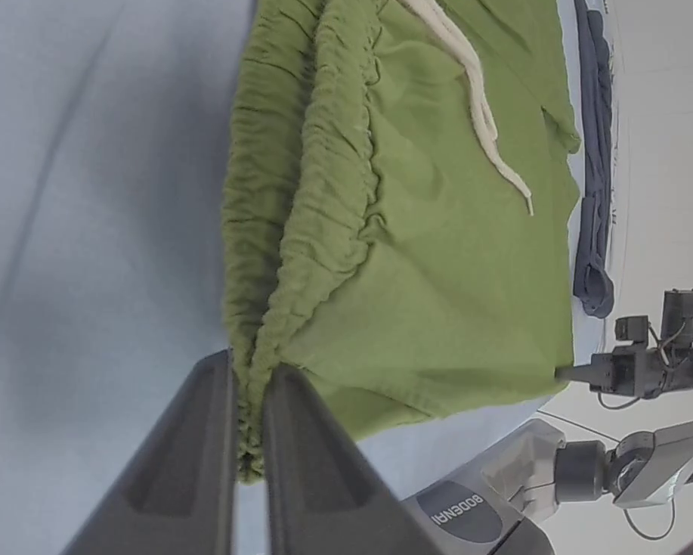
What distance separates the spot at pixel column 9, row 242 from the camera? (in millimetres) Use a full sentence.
The depth of the spot at pixel column 9, row 242 is 76 millimetres.
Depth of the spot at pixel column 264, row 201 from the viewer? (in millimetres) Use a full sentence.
From the lens, the spot at pixel column 264, row 201 is about 107 millimetres away.
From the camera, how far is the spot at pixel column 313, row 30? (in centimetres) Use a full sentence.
From the lens, the spot at pixel column 313, row 30 is about 11.3 centimetres away.
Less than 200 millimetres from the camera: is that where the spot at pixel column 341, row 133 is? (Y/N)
Y
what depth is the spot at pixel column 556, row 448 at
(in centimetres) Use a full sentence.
Looking through the camera, the spot at pixel column 556, row 448 is about 53.6 centimetres away.
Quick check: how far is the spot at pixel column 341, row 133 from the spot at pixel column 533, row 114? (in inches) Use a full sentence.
The distance from the spot at pixel column 341, row 133 to the spot at pixel column 533, row 114 is 10.1 inches.
